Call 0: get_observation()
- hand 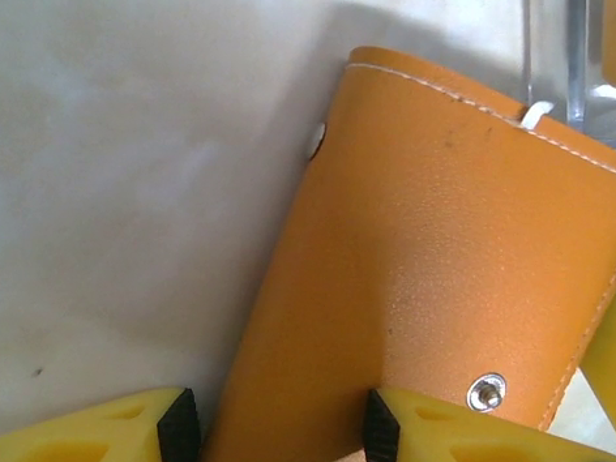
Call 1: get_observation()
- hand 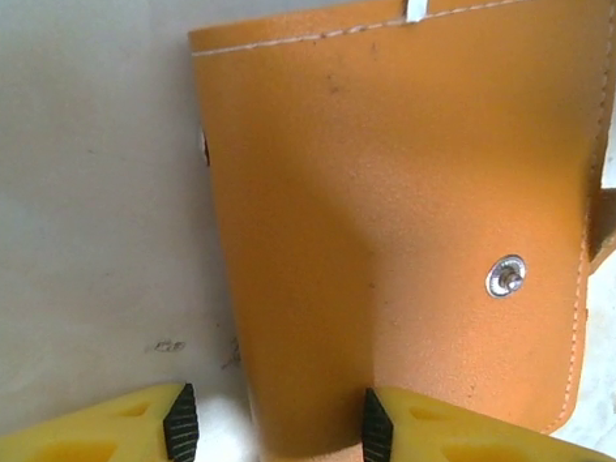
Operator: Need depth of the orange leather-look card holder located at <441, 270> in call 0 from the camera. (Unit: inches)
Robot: 3.6 in
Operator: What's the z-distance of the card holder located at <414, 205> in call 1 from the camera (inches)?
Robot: 3.3 in
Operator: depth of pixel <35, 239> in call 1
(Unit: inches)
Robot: 2.8 in
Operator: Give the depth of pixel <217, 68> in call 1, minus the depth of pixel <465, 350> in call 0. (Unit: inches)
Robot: -1.2 in
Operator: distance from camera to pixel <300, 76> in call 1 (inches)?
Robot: 2.7 in
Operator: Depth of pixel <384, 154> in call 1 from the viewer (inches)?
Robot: 3.1 in
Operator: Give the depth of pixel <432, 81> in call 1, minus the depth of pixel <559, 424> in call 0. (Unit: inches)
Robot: -3.1 in
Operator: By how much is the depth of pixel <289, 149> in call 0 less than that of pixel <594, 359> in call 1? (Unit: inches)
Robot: 3.3 in
